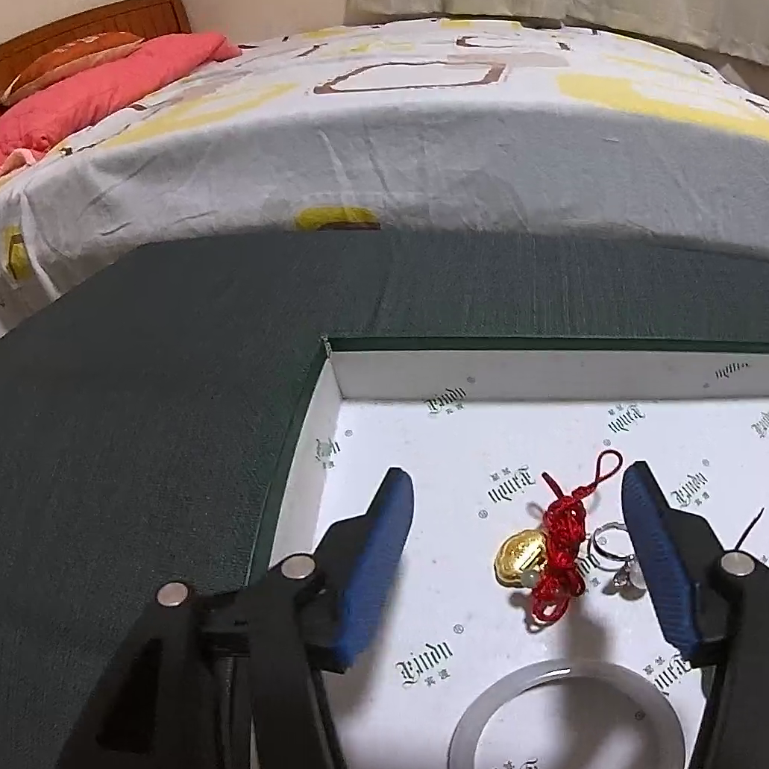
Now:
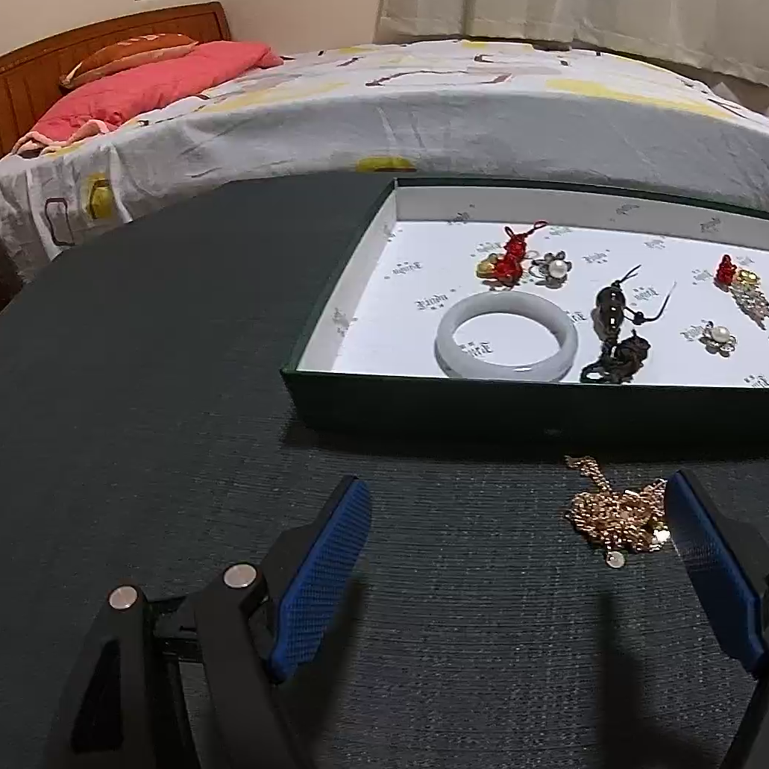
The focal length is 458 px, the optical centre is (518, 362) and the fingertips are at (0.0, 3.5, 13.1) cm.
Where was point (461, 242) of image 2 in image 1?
[461, 485]
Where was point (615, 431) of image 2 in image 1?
out of view
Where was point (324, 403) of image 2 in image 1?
out of view
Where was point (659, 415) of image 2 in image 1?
out of view
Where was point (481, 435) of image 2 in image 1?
out of view
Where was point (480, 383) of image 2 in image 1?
out of view
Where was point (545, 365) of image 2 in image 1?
out of view
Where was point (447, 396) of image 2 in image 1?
out of view
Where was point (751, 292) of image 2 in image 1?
out of view
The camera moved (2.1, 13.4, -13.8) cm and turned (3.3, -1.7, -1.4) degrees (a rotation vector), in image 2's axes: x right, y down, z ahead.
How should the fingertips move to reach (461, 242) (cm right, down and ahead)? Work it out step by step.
Match in image 1: (461, 485)
Lens distortion: small
Without the rotation = (461, 485) rotated by (-3.3, 1.7, 1.4) degrees = (471, 512)
Parallax in y = 512 - 242 = 270 px
Pixels from centre = 512 - 362 = 150 px
Depth = (focal length * move down - pixels from centre * move ahead) / parallax = (458 * 13.4 - 150 * (-13.8)) / 270 = (6137.2 - (-2070)) / 270 = 8207.2 / 270 = 30.4 cm
Right of the camera ~ -3.9 cm
Down from the camera ~ -8.2 cm
From the fingertips = (right, down, depth) - fingertips = (-3.9, -8.2, 30.4) - (0.0, 3.5, 13.1) = (-3.9, -11.7, 17.3) cm
Between the fingers? no
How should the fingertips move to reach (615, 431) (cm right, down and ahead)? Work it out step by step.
Match in image 1: out of view, so can't triangulate
Depth ~ 18.0 cm
Right of the camera = (x - centre x) * depth / focal length = (615 - 518) * 18.0 / 458 = 3.8 cm
Down from the camera = (y - centre y) * depth / focal length = (431 - 362) * 18.0 / 458 = 2.7 cm
From the fingertips = (right, down, depth) - fingertips = (3.8, 2.7, 18.0) - (0.0, 3.5, 13.1) = (3.8, -0.8, 4.9) cm
Between the fingers? no
